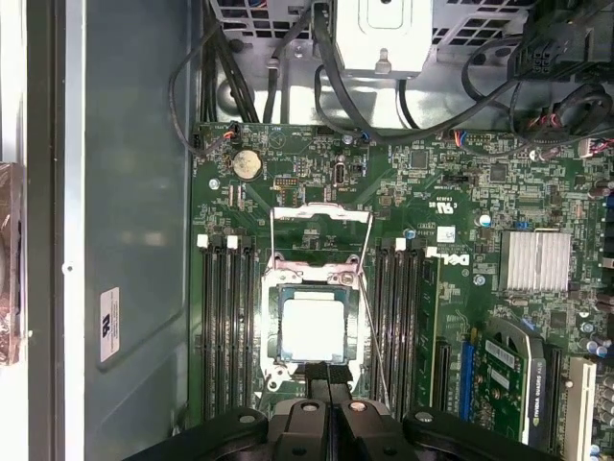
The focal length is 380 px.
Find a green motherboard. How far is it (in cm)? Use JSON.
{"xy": [442, 204], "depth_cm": 27.9}
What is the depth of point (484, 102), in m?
0.258
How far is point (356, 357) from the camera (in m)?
0.283
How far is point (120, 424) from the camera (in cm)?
18.7
